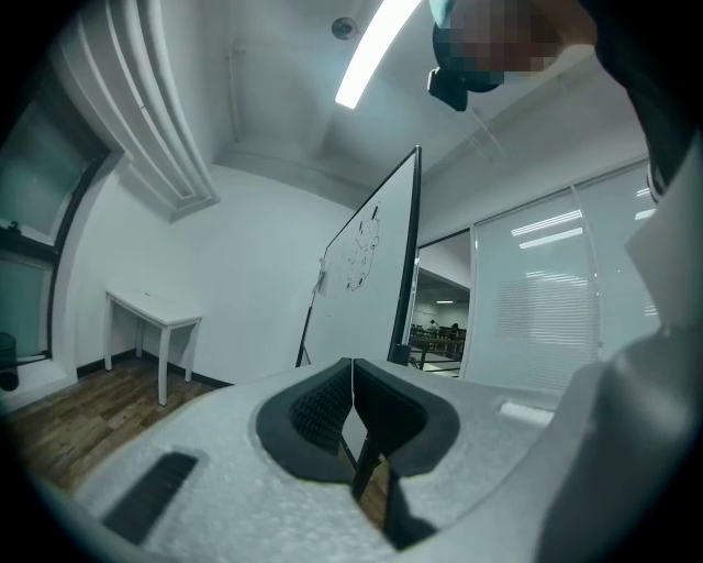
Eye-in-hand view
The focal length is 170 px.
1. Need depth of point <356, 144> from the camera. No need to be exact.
approx. 7 feet
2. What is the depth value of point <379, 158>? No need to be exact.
approx. 7 feet
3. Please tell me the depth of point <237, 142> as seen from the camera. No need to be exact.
approx. 6 feet
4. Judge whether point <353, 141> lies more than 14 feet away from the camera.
nope
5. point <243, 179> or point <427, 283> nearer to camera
point <243, 179>
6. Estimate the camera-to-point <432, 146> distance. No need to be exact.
approx. 6 feet
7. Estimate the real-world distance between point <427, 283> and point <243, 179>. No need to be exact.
approx. 10 feet
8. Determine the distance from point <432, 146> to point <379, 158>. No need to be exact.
approx. 3 feet
